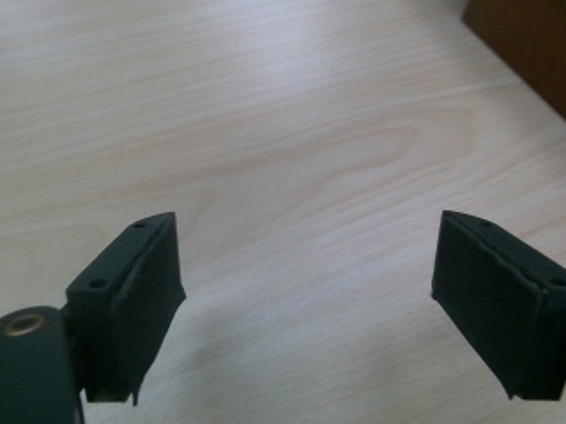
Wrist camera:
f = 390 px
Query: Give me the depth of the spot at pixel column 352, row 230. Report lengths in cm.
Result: approx. 14.7 centimetres
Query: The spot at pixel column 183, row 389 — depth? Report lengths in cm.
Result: approx. 11.8 centimetres
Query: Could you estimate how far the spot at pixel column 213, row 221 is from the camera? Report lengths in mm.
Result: approx. 148 millimetres
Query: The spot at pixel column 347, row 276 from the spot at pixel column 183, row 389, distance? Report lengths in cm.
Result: approx. 6.6 centimetres
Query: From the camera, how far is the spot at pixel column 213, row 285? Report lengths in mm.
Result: approx. 135 millimetres
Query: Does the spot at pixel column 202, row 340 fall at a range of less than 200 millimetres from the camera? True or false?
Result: true
